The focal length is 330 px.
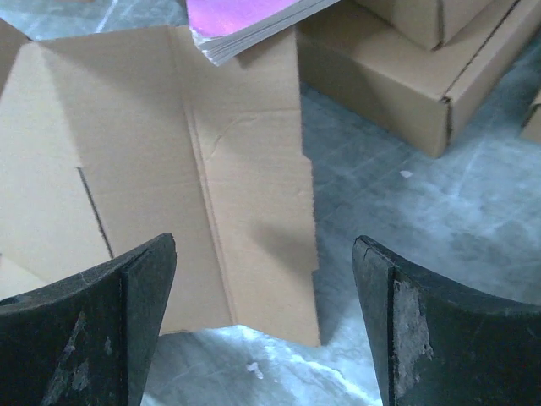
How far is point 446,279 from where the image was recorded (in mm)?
90

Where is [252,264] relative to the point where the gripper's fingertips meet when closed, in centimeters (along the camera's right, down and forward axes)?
(-1.1, 1.8, 3.5)

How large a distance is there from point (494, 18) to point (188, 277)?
0.631 feet

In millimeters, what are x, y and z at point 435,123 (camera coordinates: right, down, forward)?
(69, -33, 142)

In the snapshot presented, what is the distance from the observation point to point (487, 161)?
0.563ft

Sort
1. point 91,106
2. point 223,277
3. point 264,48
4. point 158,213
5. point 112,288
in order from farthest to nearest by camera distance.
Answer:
point 223,277 > point 158,213 > point 91,106 > point 264,48 > point 112,288

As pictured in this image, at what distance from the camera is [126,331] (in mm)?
95

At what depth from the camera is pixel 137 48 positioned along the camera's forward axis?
0.471 feet

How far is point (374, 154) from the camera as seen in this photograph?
19.7 centimetres

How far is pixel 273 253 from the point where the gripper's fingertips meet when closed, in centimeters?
2.6

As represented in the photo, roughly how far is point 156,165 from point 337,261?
0.379 feet

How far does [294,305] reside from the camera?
0.184 m

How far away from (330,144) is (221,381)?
6.80 inches

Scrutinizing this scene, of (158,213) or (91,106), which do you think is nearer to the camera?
(91,106)

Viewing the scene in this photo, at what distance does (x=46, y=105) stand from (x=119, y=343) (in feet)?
0.428

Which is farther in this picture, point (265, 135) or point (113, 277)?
point (265, 135)

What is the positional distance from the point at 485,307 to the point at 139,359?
0.322ft

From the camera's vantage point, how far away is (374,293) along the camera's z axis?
108 millimetres

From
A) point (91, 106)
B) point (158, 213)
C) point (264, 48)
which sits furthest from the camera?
point (158, 213)

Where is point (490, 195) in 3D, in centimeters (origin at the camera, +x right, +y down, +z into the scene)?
(11.0, -0.2, 16.9)

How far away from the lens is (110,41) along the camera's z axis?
0.469 feet

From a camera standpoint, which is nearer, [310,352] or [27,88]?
[27,88]

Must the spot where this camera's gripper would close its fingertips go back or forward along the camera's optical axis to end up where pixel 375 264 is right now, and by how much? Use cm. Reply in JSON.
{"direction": "back", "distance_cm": 4.3}

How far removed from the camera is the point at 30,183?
19.7cm

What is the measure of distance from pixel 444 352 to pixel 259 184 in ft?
0.362

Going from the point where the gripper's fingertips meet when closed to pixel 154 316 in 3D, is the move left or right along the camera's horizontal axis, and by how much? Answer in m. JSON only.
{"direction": "left", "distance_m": 0.040}

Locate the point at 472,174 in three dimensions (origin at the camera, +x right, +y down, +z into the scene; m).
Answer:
(0.103, -0.014, 0.174)
